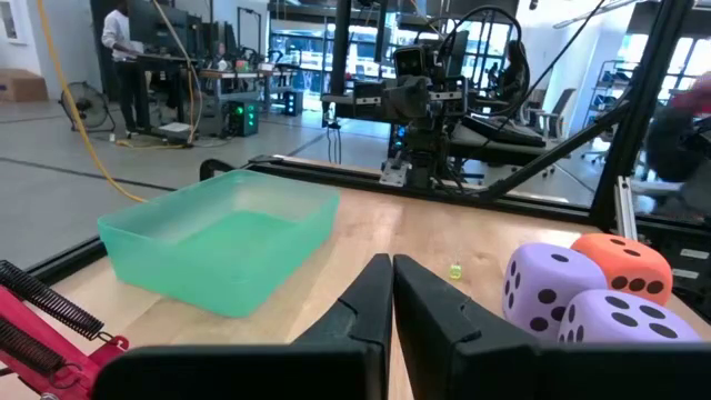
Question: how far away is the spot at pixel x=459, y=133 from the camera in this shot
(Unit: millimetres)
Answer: 1171 millimetres

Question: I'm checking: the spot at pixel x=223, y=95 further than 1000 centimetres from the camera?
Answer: no

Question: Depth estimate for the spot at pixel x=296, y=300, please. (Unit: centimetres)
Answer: 38.6 centimetres

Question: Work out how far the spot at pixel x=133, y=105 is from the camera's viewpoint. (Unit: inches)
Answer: 151.0 inches

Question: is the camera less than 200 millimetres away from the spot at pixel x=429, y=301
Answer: yes

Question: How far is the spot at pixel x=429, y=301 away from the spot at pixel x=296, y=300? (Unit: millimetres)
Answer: 333 millimetres

